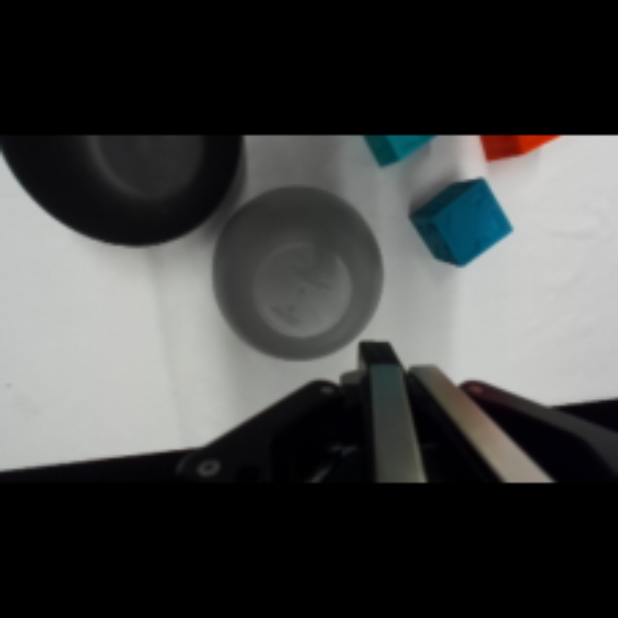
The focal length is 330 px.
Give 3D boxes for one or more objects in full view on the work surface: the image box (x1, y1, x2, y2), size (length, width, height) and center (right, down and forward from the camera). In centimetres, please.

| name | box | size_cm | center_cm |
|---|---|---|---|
| gray bowl | [215, 188, 383, 361] | [15.1, 15.1, 6.3] | [-0.9, -3.3, 31.5] |
| blue cube | [411, 179, 513, 268] | [6.2, 6.1, 5.1] | [13.9, -8.3, 32.3] |

